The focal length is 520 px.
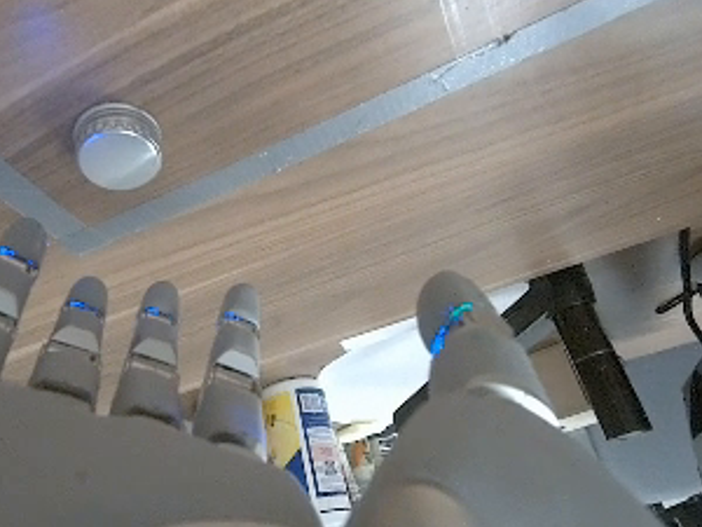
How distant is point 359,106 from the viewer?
25.5 cm

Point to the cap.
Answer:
(118, 148)

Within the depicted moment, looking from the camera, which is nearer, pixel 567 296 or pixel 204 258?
pixel 204 258

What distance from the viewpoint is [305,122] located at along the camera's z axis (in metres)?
0.254

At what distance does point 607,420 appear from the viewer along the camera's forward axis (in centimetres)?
47.1

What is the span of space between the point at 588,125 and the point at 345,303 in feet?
0.657

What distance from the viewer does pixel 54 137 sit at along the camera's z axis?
0.214 meters

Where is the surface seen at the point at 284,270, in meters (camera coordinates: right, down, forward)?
(-0.049, 0.005, 0.362)

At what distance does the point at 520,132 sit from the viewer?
30.7 centimetres

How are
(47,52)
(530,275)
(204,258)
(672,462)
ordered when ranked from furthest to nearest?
(672,462)
(530,275)
(204,258)
(47,52)

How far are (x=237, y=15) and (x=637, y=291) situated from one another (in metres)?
0.694

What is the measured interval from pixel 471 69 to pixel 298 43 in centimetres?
8.6

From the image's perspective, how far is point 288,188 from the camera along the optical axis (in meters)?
0.291

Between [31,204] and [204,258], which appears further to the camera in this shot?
[204,258]

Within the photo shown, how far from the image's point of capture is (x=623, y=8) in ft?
0.839

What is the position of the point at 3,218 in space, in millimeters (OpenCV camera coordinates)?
(-181, -22, 242)

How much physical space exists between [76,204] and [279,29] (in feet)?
0.440

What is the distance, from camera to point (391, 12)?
0.721 ft
